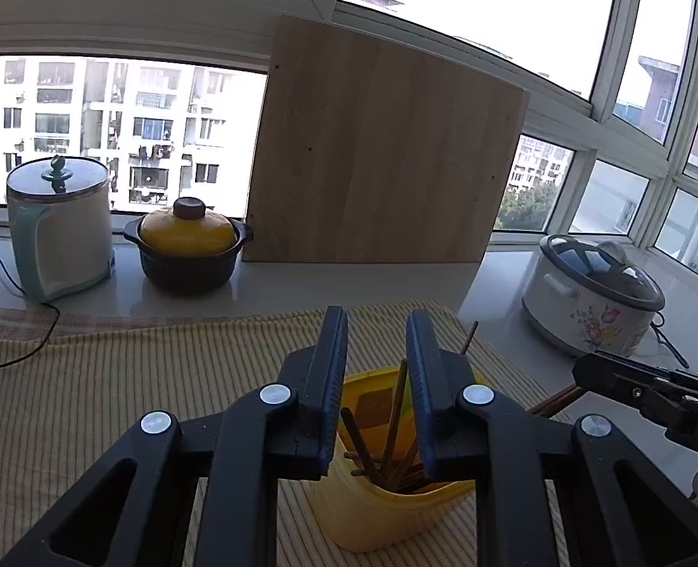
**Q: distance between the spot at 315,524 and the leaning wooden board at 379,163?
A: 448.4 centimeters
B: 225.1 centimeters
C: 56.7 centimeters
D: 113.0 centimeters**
C

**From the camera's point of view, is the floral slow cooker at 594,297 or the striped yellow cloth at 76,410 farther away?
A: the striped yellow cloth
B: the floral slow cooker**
B

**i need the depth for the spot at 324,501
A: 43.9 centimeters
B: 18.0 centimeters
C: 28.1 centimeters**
C

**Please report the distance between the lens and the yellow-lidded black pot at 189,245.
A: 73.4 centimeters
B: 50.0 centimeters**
B

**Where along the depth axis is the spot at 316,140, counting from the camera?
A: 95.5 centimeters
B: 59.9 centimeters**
B

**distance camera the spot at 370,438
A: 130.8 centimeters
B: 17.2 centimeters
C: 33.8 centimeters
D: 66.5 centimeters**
C

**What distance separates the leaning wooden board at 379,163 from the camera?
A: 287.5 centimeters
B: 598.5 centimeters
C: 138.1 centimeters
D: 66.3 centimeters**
D

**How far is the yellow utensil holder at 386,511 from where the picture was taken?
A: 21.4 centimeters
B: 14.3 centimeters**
A

